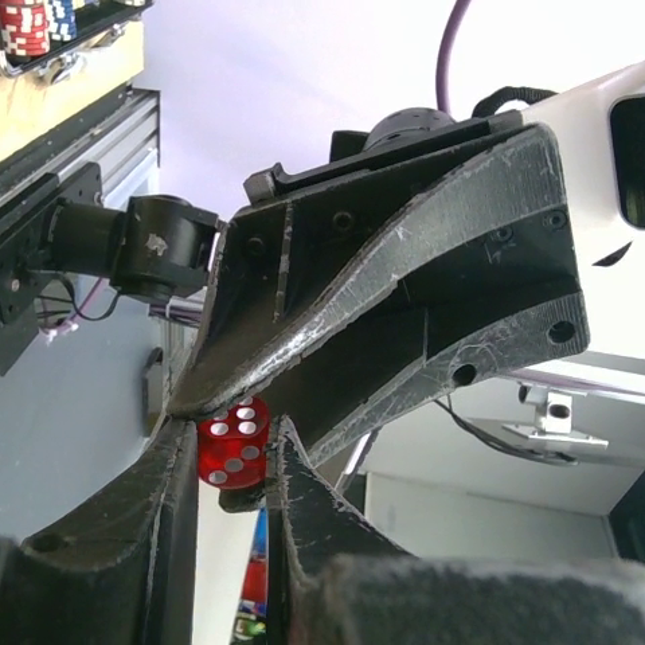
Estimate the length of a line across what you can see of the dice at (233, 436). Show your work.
True size ~ 1.9 cm
Edges: (233, 407), (233, 488)
Size in pixels = 488 - 407 = 81 px
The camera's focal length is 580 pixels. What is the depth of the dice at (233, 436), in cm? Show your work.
Depth = focal length * true size / size in pixels = 580 * 1.9 / 81 = 13.6 cm
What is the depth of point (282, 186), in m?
0.193
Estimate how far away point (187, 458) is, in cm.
11.0
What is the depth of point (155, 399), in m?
0.959
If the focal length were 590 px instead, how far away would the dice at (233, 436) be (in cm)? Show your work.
Depth = focal length * true size / size in pixels = 590 * 1.9 / 81 = 13.8 cm
